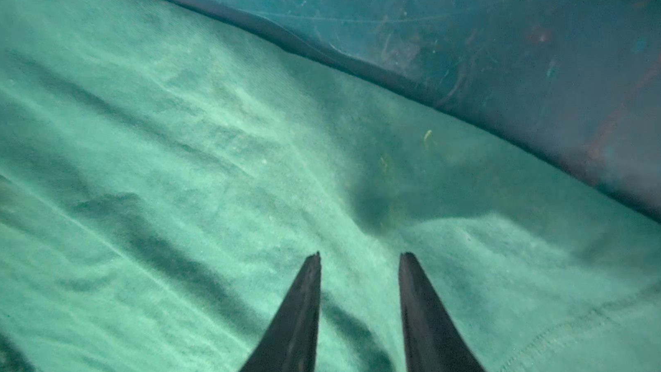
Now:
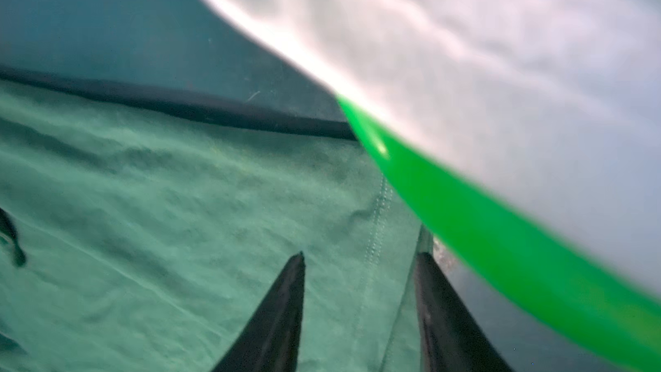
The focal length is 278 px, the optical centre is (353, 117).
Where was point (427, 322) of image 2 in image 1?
on the gripper
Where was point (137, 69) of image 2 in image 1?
out of view
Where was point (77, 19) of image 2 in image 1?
out of view
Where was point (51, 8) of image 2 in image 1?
out of view
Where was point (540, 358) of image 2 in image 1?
out of view
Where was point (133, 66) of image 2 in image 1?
out of view
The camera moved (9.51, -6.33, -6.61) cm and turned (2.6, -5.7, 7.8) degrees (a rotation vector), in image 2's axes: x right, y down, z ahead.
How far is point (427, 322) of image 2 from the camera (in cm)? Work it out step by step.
Same point in image 1: it moves with the camera, so can't triangulate
Depth by eye: about 8.3 cm
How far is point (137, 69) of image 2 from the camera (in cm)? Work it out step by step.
Same point in image 1: out of view, so can't triangulate
Depth by eye: about 18.1 cm
